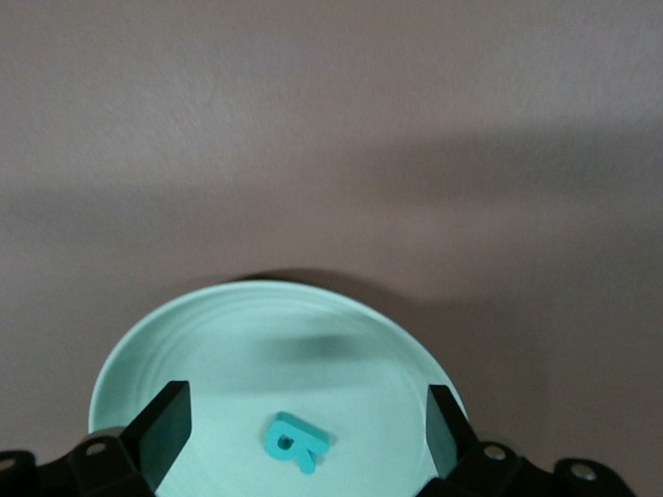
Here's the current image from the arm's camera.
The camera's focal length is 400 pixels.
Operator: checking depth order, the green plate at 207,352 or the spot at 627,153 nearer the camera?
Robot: The spot at 627,153.
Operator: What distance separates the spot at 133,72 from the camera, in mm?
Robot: About 187 mm.
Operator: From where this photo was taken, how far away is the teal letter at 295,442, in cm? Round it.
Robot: 22 cm.
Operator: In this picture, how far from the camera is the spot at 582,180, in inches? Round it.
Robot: Its depth is about 7 in.
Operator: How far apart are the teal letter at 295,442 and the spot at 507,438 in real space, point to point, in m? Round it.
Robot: Best guess: 0.12 m.
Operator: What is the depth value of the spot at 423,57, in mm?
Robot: It's 176 mm away.
